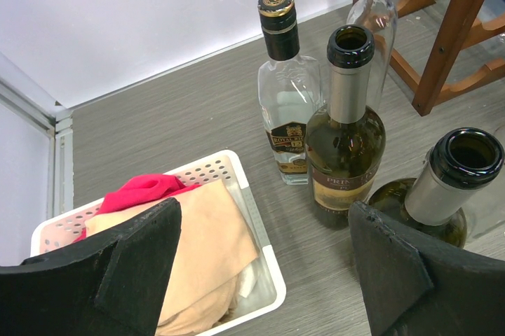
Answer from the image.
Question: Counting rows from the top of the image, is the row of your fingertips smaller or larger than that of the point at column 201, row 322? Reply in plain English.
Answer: The row number is smaller for the fingertips.

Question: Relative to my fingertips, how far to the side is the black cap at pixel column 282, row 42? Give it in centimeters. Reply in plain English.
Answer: That's 1.4 centimeters right.

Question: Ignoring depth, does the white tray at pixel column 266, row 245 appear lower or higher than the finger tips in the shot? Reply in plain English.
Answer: In the shot, the white tray at pixel column 266, row 245 appears lower than the finger tips.

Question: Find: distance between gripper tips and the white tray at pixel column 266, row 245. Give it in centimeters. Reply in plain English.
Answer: It's 20.3 centimeters.

